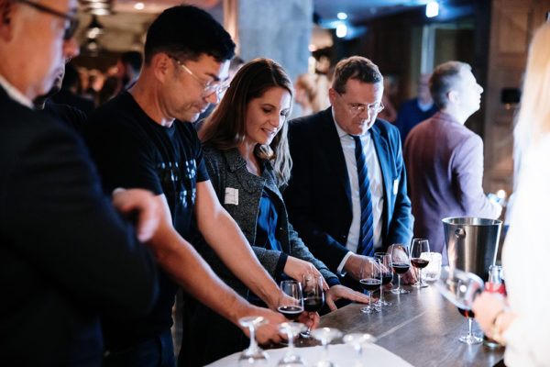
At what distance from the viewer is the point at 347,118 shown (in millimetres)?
2830

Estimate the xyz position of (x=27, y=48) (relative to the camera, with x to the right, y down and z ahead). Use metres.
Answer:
(-0.48, -0.26, 1.09)

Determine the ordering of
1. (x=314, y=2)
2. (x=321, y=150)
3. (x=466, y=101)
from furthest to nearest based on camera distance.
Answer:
(x=314, y=2), (x=466, y=101), (x=321, y=150)

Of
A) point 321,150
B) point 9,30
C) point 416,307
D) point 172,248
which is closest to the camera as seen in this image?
point 9,30

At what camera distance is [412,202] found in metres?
3.80

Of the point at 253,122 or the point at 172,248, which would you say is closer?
the point at 172,248

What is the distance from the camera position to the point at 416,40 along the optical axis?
952cm

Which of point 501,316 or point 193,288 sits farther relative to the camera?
point 193,288

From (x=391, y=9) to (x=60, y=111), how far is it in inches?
323

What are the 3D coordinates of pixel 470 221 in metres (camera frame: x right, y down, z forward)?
(0.84, 0.16, 2.44)

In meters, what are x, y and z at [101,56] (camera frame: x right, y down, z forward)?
(-4.18, -3.06, 13.69)

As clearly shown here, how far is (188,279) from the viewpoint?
1678mm

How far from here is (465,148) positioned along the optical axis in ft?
11.3

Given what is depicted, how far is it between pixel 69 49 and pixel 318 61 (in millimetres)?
12500

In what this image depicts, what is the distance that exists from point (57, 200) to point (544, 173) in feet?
3.30

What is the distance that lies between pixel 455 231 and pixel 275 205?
0.74 m

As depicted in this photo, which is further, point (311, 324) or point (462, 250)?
point (462, 250)

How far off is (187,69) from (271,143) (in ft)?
3.08

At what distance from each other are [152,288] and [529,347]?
0.83 meters

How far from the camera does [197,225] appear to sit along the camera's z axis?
2.02 meters

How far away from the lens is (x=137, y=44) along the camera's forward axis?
13164mm

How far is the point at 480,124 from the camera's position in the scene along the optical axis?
7234 mm

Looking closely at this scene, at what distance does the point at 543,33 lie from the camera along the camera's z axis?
140 centimetres
